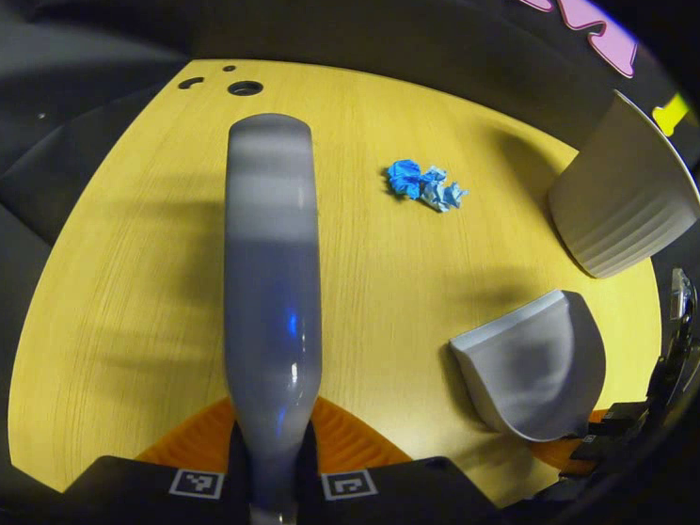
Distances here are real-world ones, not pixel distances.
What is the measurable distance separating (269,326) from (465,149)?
440 millimetres

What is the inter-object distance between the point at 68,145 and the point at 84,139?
36mm

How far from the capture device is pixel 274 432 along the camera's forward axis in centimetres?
9.1

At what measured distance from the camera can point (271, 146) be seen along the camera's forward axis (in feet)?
0.383

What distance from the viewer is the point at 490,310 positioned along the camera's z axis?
291 millimetres

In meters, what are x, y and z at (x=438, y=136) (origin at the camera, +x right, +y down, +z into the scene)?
(0.146, -0.211, 0.410)

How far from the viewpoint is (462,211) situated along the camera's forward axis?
1.130ft

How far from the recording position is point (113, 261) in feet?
0.682

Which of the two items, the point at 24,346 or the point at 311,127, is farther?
the point at 311,127

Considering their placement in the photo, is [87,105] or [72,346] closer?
[72,346]

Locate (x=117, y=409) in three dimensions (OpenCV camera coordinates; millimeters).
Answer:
(-170, 135, 154)

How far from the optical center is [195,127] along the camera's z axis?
1.010ft

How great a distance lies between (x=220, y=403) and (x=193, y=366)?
0.334 ft

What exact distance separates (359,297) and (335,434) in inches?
6.53

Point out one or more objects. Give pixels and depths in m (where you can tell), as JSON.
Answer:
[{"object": "dustpan", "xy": [532, 377]}, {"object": "white ribbed garbage bin", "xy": [624, 198]}, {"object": "grey broom", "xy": [272, 273], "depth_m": 0.104}, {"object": "yellow desktop", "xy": [125, 293], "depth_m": 0.200}]

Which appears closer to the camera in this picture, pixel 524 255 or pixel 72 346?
pixel 72 346

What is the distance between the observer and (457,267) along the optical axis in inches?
11.98

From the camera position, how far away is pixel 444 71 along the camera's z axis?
1.458 ft
